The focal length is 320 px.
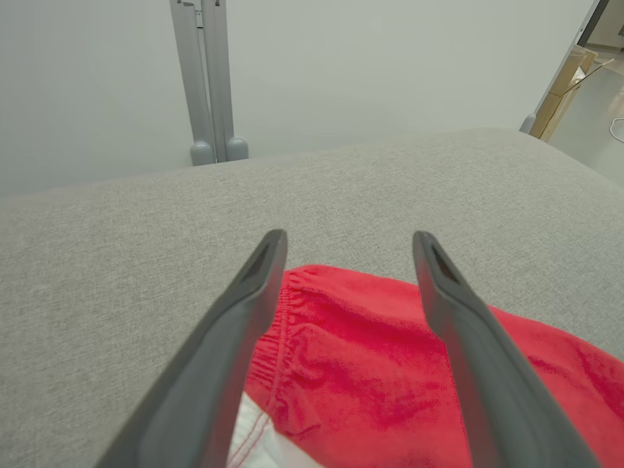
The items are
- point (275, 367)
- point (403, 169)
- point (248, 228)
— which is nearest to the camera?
point (275, 367)

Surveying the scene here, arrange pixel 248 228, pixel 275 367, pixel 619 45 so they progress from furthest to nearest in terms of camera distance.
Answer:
pixel 619 45
pixel 248 228
pixel 275 367

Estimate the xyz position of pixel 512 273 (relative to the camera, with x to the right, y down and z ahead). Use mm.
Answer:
(177, 35, 266)

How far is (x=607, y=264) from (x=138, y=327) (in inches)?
16.42

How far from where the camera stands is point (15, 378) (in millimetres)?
179

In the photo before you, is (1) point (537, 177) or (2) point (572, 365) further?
(1) point (537, 177)

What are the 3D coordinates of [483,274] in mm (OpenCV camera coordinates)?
(147, 35, 260)

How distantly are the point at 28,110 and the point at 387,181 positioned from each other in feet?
1.753

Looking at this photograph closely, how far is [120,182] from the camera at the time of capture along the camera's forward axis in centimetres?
33.6

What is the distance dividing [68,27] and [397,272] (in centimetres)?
53.8

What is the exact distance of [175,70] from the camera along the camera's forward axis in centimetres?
52.0

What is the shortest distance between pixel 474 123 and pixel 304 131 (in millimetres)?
546

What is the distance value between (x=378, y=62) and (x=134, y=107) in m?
0.469

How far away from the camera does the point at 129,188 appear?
0.320 metres

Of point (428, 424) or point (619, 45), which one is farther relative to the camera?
point (619, 45)

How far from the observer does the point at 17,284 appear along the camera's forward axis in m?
0.221

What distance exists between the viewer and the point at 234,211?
0.290 metres

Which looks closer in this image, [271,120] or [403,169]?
[403,169]

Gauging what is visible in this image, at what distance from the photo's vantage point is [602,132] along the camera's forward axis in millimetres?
1595

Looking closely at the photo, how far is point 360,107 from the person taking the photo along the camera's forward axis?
703 millimetres

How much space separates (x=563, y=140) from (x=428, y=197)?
167.1cm

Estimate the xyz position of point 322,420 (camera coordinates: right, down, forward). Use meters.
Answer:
(0.005, 0.077, 0.131)

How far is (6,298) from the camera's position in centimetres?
21.2
